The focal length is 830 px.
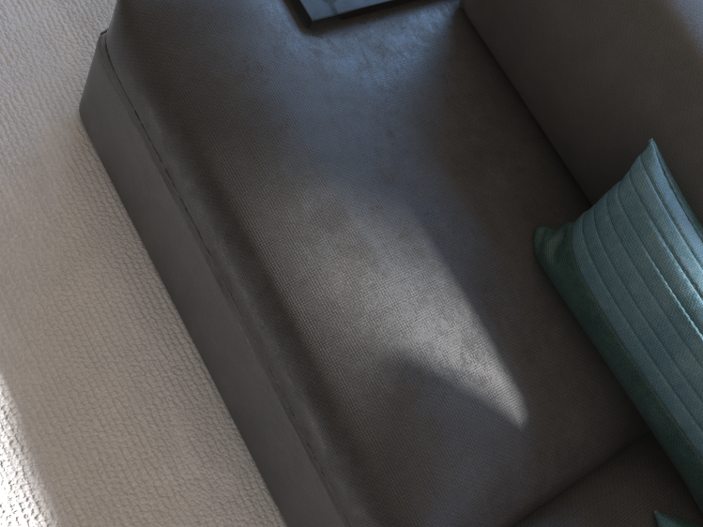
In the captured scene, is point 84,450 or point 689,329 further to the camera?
point 84,450

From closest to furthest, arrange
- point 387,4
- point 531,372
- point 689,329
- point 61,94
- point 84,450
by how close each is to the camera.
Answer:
point 689,329, point 531,372, point 84,450, point 387,4, point 61,94

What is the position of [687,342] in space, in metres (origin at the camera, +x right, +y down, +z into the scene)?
(0.44, 0.10, 1.11)

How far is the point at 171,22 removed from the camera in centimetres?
125

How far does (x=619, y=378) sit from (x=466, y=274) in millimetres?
264

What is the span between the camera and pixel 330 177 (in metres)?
1.21

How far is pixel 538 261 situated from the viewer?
1287mm

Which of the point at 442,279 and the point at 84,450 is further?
the point at 84,450

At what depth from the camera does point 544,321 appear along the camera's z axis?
4.07 ft

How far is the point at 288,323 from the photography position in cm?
115

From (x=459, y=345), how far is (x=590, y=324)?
0.65ft

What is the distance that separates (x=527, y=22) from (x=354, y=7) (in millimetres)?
279

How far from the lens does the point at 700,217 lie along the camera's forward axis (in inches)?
47.1

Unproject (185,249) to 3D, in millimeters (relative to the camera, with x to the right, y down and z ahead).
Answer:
(-264, -22, 1318)

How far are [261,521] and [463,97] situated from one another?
0.77 m

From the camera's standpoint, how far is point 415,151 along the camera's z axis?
1.29 metres

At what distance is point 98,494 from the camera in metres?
1.29

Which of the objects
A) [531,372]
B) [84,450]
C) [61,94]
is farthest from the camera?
[61,94]

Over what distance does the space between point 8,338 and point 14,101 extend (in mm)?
454

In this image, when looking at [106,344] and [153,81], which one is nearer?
[153,81]

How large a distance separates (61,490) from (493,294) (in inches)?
28.3

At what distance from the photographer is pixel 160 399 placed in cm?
138

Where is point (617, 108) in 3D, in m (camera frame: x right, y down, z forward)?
(0.40, -0.23, 1.24)
